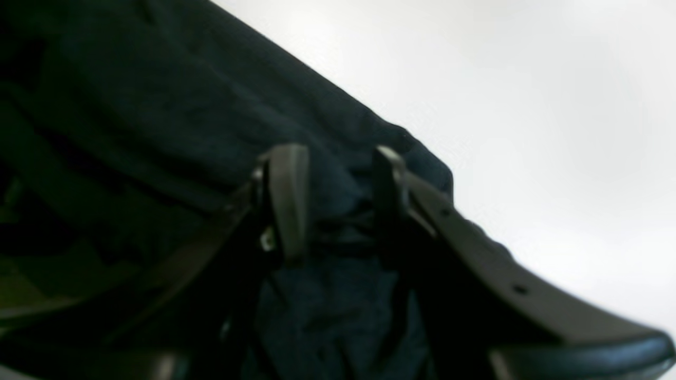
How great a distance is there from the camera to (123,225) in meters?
0.142

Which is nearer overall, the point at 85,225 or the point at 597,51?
the point at 85,225

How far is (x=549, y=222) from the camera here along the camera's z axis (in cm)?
17.8

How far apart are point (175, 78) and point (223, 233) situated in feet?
0.403

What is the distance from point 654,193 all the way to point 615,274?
2.47 inches

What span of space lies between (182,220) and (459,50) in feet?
0.668

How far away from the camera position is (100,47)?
0.153 m

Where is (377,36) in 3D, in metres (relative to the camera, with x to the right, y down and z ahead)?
(0.027, -0.106, 0.198)

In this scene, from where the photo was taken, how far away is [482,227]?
0.575 ft

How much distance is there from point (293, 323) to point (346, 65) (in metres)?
0.159

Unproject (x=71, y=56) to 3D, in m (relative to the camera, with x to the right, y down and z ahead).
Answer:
(-0.141, -0.070, 0.150)

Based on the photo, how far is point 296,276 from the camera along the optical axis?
0.473 feet

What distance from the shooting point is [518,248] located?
17.4 centimetres

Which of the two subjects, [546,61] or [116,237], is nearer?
[116,237]

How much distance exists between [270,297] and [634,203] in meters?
0.231

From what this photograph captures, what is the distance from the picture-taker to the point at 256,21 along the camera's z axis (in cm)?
19.6

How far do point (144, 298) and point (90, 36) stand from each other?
0.569 ft

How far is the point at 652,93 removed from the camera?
200mm

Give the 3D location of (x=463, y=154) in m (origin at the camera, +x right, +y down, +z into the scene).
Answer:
(0.079, -0.023, 0.184)

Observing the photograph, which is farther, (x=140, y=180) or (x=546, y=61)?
(x=546, y=61)

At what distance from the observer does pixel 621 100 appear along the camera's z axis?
198 millimetres
